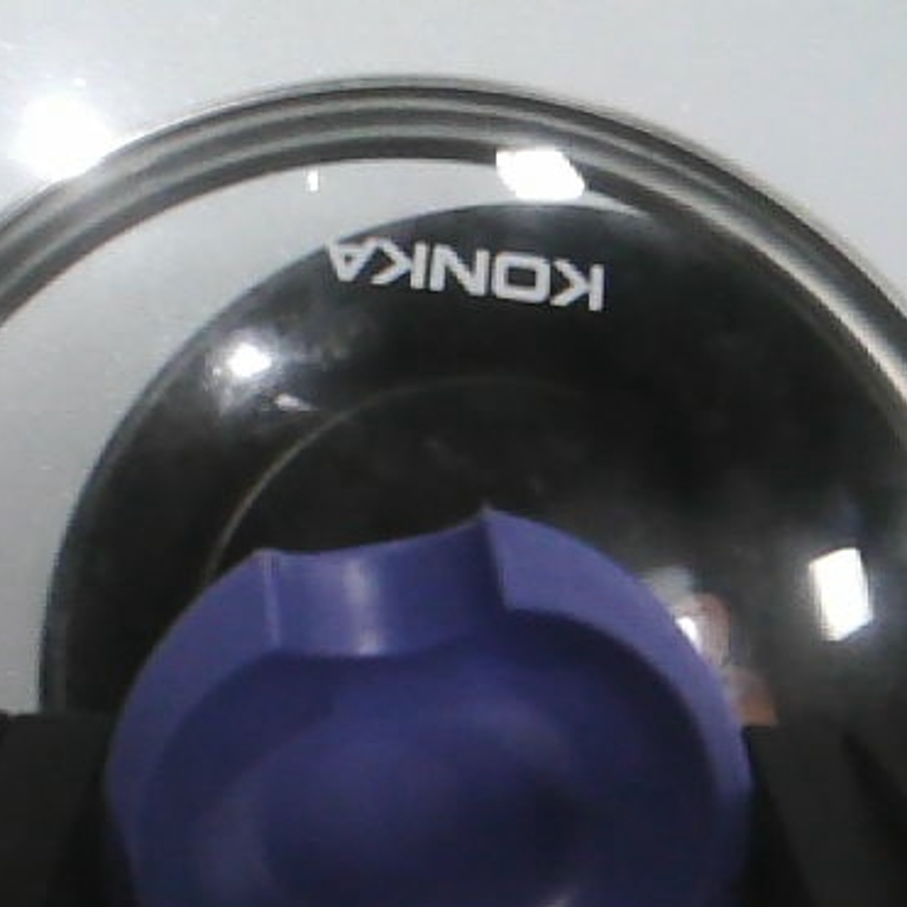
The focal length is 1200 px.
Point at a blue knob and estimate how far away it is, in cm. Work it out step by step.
Location: (431, 781)
Edges: (118, 876), (746, 777)
Span in pixels = √((746 − 118)² + (876 − 777)²) = 636 px
Physical span ≈ 5.1 cm
Depth = focal length × physical span / span in pixels = 1200 × 5.1 / 636 = 9.6 cm
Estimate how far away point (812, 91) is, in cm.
31.7
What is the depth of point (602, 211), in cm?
21.3
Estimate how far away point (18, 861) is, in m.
0.087
